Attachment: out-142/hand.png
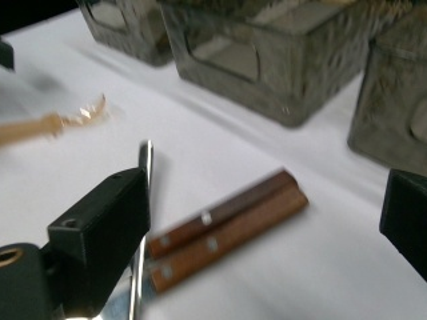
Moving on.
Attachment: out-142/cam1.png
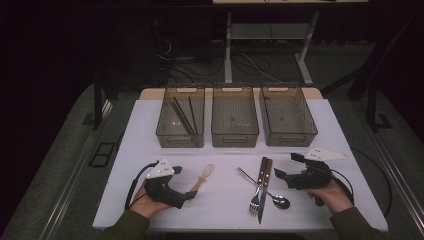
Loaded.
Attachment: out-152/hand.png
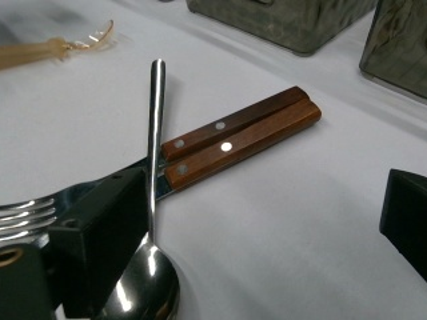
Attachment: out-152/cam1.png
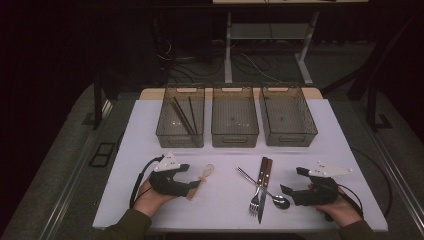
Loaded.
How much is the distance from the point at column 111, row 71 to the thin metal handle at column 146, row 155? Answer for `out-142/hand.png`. 0.178 metres
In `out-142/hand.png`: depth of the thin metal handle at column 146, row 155 0.210 metres
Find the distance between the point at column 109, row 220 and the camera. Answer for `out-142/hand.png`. 0.074 metres
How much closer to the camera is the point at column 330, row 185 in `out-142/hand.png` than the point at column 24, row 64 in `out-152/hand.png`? 0.086 metres
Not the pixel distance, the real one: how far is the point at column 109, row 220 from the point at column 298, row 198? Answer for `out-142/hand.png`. 0.120 metres
